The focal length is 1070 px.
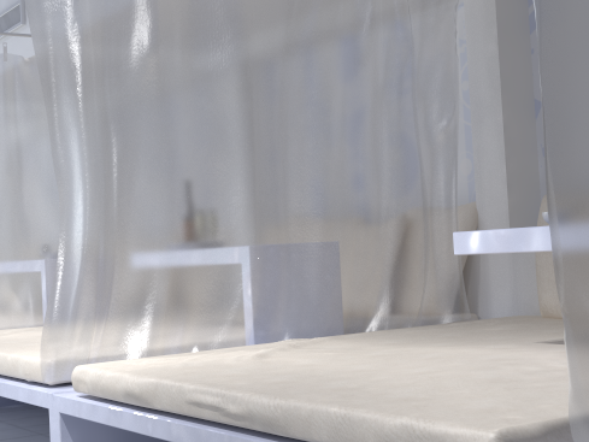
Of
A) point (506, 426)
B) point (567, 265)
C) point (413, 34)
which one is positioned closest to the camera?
point (567, 265)

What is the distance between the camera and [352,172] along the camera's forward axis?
419 cm

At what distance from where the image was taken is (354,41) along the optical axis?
14.0 feet

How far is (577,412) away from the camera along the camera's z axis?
1659 millimetres

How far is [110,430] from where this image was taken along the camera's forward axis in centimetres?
356

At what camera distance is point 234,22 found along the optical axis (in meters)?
3.93

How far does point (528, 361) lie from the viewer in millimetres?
2628

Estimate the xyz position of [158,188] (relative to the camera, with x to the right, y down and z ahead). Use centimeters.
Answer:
(-48, -11, 375)

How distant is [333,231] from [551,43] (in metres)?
2.46

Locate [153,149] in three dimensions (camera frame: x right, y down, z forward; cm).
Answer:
(-49, -25, 375)

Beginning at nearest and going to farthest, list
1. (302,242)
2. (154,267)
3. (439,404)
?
1. (439,404)
2. (154,267)
3. (302,242)

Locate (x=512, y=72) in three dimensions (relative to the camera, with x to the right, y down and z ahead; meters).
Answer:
(0.95, -0.65, 4.63)

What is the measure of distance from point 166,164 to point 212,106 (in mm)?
298

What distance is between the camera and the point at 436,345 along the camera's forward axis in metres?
3.34

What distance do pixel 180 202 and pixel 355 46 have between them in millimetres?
1027

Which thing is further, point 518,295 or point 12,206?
point 12,206

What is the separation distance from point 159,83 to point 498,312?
1851mm

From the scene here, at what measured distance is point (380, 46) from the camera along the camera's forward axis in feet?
14.1

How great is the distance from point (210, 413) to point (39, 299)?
132 inches

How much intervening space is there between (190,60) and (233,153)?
0.37m

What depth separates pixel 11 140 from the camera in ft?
18.8

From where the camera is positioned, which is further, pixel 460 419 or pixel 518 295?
pixel 518 295

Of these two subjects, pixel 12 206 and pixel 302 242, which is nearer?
pixel 302 242
